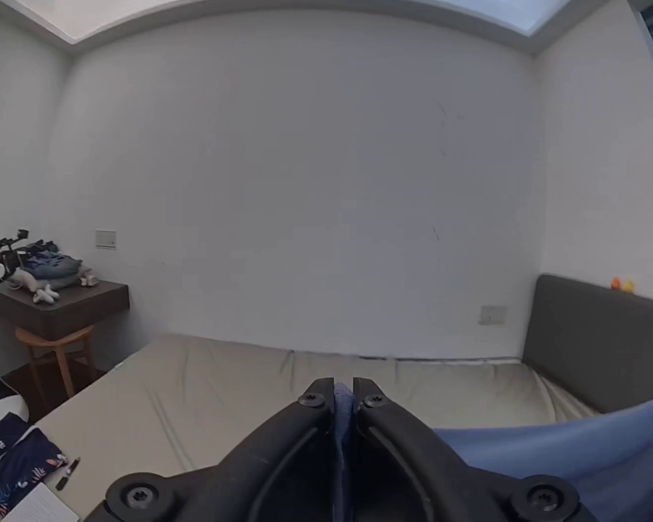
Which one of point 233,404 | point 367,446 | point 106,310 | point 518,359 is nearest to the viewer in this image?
point 367,446

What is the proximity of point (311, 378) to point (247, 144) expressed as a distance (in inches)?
43.41

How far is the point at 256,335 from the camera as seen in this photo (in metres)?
1.354

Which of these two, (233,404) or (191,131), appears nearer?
(233,404)

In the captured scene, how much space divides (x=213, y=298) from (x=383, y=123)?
47.08 inches

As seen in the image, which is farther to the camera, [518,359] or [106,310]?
[518,359]

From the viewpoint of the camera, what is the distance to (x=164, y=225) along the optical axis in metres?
1.304

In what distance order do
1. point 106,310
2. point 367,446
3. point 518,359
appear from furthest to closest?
point 518,359 > point 106,310 > point 367,446

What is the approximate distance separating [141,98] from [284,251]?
1.246 m

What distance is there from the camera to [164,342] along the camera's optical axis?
1.228m

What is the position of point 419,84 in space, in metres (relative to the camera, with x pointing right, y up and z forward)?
(0.459, 0.896, 1.199)

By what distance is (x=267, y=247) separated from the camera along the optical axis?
1306 mm

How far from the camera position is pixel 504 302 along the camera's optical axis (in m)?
1.306

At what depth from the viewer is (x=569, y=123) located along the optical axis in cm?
97.9

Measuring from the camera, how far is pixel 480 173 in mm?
1240

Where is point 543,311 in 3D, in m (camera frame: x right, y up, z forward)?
(1.120, -0.265, 1.161)

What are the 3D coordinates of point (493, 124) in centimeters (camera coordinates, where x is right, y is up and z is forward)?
(87.2, 72.7, 120.7)

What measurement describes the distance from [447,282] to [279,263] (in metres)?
0.820

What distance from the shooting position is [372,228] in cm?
128.7

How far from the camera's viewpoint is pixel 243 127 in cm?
124.3

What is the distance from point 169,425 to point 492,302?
1521 mm

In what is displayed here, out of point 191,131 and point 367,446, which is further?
point 191,131

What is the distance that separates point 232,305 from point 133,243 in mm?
674
